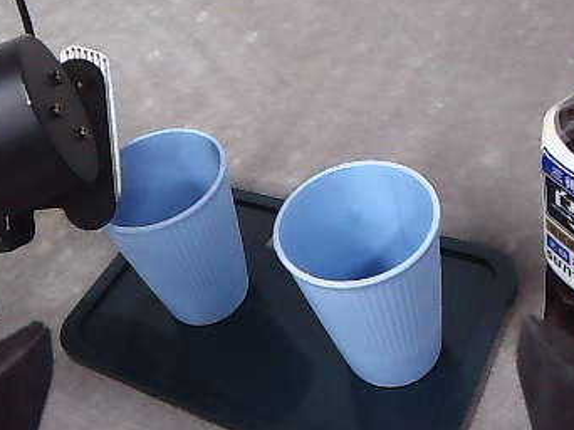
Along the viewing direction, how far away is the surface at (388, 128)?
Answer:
57.3 centimetres
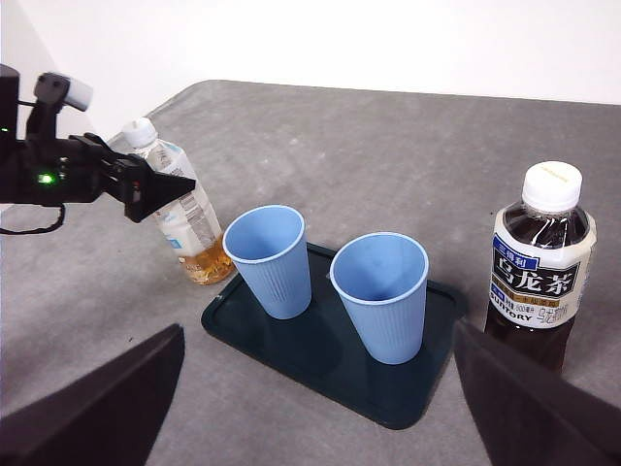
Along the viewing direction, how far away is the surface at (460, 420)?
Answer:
36.9 centimetres
